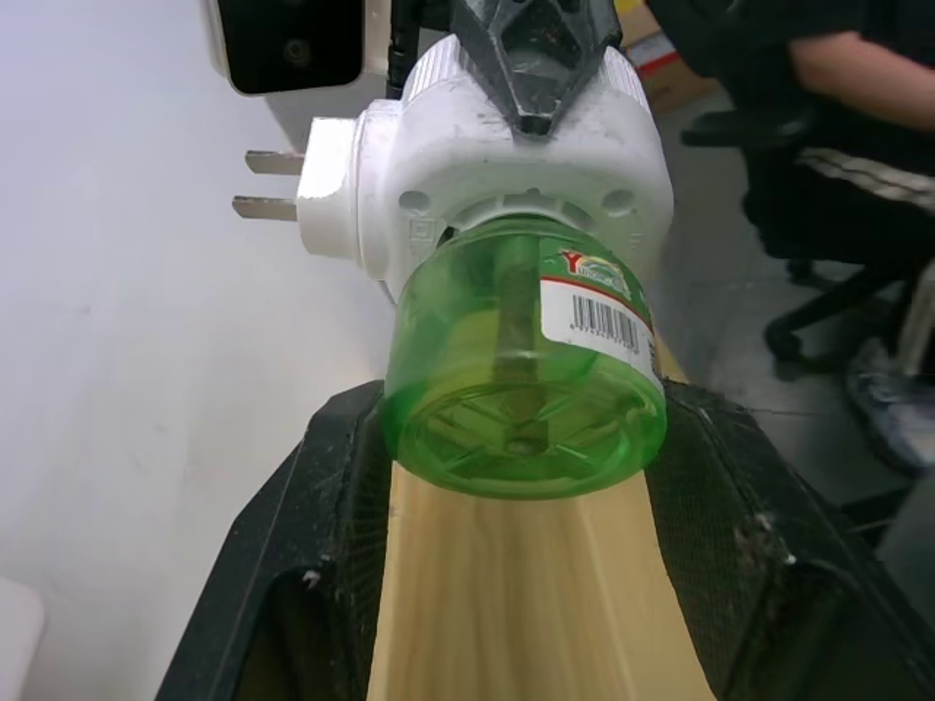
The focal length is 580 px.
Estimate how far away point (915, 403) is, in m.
0.93
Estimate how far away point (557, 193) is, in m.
0.10
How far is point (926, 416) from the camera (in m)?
0.92
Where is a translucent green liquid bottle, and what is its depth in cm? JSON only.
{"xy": [523, 387], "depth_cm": 7.3}
